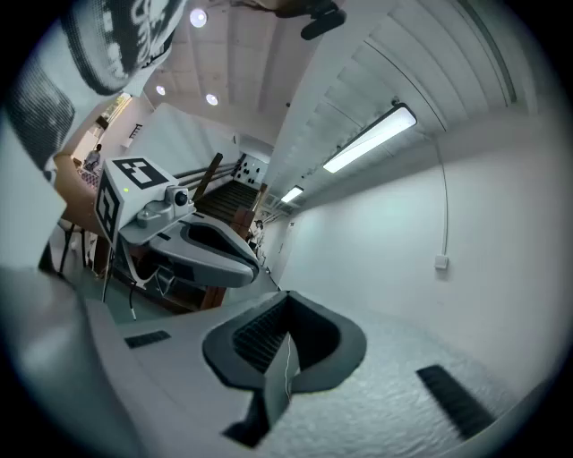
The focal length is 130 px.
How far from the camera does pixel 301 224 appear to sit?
381.2 cm

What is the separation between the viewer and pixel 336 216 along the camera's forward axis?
228.8cm

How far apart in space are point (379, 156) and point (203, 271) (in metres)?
2.214

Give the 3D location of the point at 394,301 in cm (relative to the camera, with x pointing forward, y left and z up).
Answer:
(84.2, -87.7, -61.4)

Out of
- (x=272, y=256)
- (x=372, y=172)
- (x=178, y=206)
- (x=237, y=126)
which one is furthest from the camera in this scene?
(x=272, y=256)

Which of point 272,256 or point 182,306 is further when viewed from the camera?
point 272,256

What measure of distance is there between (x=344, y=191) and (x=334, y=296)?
177.3cm

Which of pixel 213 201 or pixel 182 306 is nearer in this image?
pixel 182 306

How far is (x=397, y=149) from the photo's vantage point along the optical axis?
1.273m

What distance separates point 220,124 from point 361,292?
443.6 cm

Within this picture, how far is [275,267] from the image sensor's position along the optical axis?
4465mm

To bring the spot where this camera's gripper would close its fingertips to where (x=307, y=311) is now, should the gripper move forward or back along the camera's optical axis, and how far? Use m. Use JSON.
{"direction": "back", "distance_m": 0.024}

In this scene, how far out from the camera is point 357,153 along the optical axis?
1.249 m

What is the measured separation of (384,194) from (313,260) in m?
1.586

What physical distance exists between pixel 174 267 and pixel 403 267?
138.0 centimetres

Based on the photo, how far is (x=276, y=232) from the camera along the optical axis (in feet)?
17.940

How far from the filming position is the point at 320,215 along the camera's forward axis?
9.590ft

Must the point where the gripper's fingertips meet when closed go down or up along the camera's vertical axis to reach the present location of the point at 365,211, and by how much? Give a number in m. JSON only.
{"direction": "up", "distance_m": 0.254}

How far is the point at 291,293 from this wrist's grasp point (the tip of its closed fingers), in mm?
13

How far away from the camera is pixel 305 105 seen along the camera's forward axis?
3.497ft

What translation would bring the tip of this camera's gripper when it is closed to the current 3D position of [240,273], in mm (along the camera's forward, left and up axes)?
(12, 36, 10)

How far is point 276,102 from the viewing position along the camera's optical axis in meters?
2.028

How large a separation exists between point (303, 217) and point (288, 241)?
0.917 m

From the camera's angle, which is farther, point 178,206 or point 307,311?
point 178,206

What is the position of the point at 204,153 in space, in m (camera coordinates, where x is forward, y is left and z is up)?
(2.644, 1.919, 1.719)

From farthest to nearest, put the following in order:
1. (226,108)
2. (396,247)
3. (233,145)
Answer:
(233,145)
(226,108)
(396,247)

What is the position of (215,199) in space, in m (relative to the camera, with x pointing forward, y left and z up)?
(3.490, 2.001, 0.779)
